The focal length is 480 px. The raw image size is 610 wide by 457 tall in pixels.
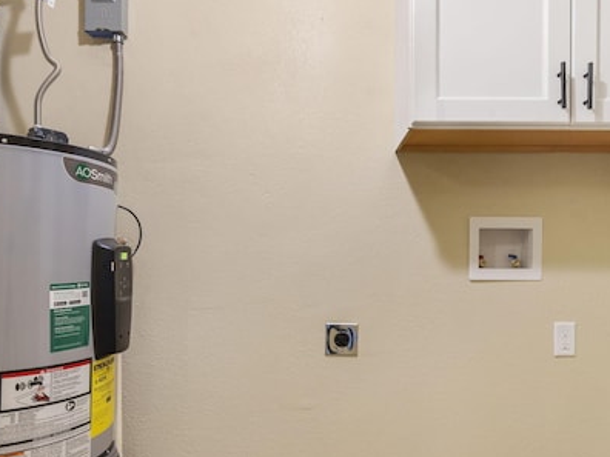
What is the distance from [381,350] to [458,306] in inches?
12.1

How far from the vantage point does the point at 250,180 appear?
5.53 feet

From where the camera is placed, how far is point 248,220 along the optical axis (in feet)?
5.50

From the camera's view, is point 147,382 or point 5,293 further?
point 147,382

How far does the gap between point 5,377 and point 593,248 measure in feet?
5.79

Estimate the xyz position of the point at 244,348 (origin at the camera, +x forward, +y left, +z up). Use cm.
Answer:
(165, 21, -42)

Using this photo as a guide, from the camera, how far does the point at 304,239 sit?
167 centimetres

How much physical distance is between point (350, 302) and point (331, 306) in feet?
0.22

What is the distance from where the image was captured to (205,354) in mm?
1655

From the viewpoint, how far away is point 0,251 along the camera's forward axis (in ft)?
3.37

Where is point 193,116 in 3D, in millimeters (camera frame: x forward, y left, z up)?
(1706, 380, 381)

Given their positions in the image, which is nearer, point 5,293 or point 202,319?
point 5,293

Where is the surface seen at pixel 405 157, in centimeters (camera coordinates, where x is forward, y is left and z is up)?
(168, -35, 24)

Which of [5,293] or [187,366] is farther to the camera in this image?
[187,366]

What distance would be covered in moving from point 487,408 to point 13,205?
5.00 feet

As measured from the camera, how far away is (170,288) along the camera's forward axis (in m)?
1.67

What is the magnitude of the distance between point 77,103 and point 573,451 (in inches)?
82.4

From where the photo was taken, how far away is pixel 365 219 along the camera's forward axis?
1667 millimetres

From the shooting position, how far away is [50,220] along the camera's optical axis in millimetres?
1078

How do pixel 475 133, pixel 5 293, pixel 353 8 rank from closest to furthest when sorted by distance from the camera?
pixel 5 293 < pixel 475 133 < pixel 353 8

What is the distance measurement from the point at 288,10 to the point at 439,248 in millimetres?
968

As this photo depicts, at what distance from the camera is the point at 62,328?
3.54 feet

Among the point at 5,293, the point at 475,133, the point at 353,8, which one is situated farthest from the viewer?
the point at 353,8
